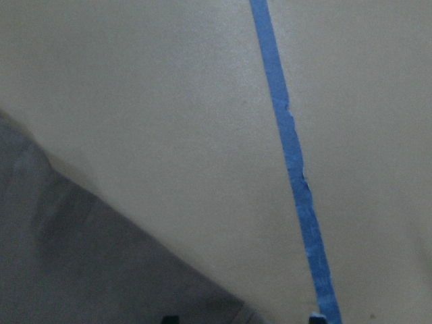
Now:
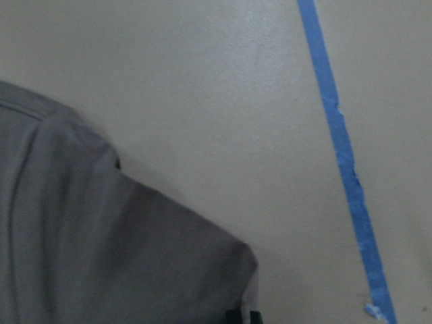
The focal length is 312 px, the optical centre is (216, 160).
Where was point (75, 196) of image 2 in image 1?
out of view
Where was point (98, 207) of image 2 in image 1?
out of view
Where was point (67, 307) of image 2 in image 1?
out of view
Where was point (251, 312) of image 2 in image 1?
out of view
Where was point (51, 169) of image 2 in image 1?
out of view
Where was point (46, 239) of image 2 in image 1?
out of view
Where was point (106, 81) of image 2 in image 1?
out of view
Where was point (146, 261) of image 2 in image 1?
out of view
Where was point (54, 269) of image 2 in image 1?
out of view
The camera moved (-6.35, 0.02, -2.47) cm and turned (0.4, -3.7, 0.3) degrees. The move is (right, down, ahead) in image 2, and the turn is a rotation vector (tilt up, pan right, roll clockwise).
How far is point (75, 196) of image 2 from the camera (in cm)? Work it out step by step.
In image 1: out of view, so can't triangulate
Depth by eye: about 20.7 cm
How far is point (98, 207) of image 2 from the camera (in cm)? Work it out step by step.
In image 1: out of view, so can't triangulate
Depth by eye: about 20.2 cm
